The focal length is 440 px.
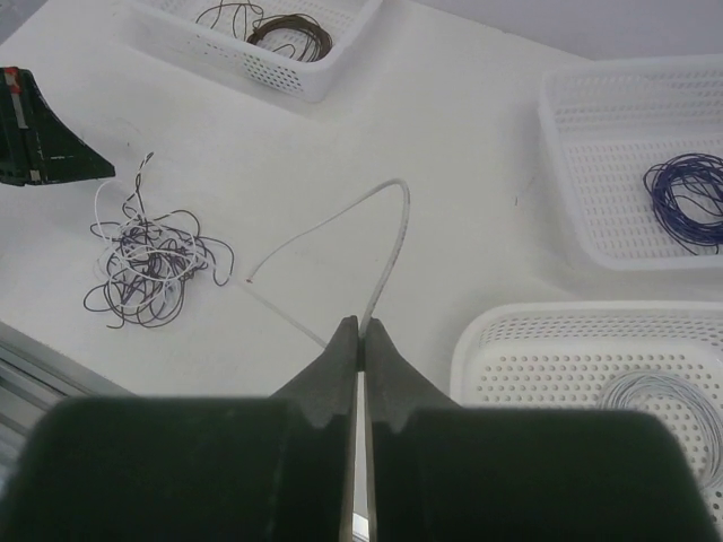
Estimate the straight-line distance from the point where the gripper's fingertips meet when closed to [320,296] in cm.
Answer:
37.7

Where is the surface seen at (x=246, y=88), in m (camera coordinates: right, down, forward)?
(-0.170, -0.275, 0.641)

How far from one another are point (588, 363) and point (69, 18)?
906 mm

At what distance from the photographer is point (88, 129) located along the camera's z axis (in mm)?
616

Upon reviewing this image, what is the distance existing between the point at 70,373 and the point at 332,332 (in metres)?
0.30

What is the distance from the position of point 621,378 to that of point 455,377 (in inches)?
8.50

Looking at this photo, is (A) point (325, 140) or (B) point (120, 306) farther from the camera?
(A) point (325, 140)

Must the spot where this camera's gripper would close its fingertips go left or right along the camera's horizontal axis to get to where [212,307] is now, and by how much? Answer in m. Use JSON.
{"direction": "left", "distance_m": 0.176}

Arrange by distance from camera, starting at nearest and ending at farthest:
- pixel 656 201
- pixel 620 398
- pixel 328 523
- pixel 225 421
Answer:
1. pixel 225 421
2. pixel 328 523
3. pixel 620 398
4. pixel 656 201

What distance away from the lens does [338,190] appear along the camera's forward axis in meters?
0.58

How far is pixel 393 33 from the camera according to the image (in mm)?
682

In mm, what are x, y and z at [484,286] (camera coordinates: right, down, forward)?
(145, 11, 527)

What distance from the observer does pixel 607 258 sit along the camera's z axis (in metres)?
0.43

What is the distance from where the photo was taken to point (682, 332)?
1.570 ft

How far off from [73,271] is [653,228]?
72.4cm

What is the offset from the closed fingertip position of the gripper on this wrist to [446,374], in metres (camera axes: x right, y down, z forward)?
(0.095, 0.091, 0.339)

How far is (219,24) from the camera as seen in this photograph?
2.238ft

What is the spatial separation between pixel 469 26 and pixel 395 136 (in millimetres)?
246

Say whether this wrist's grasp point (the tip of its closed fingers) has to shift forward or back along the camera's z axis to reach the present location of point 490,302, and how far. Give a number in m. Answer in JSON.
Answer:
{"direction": "forward", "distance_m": 0.371}

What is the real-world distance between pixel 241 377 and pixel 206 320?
0.268ft

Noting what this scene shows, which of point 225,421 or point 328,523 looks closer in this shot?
point 225,421

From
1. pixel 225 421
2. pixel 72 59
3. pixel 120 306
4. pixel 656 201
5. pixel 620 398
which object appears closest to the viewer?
pixel 225 421

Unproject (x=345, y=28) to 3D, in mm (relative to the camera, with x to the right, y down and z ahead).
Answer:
(-27, -383, 677)

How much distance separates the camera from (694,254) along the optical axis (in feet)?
1.75

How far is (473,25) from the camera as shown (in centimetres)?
68.8

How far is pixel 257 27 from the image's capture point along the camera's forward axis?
67.6cm

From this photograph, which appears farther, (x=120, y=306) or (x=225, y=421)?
(x=120, y=306)
